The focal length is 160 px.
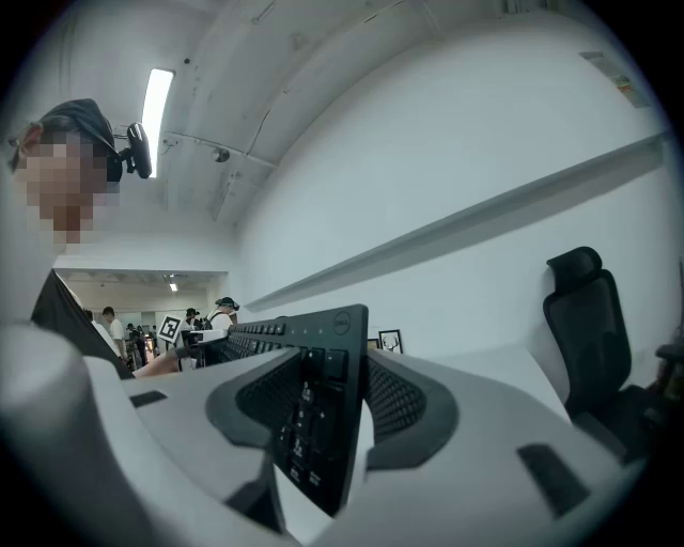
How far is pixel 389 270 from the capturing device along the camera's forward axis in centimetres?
102.8

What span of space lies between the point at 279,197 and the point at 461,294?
189.8 cm

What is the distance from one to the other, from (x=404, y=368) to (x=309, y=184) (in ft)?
5.091

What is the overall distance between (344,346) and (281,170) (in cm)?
215.5

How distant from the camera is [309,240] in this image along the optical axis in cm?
132.0

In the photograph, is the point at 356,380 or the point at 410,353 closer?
the point at 356,380

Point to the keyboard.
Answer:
(311, 427)

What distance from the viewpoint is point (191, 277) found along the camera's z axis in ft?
12.575

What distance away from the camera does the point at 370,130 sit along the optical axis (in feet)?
3.034

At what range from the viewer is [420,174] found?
739 mm

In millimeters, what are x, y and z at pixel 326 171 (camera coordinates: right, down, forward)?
(-91, -847, 1195)

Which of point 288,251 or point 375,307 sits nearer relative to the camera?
point 375,307

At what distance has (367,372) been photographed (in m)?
0.096

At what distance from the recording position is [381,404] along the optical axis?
80 mm

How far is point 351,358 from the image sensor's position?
98mm

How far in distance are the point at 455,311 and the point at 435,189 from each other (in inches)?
25.79

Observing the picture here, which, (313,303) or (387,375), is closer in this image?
(387,375)

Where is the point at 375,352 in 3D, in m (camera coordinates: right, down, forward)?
(0.025, 0.051, 0.099)
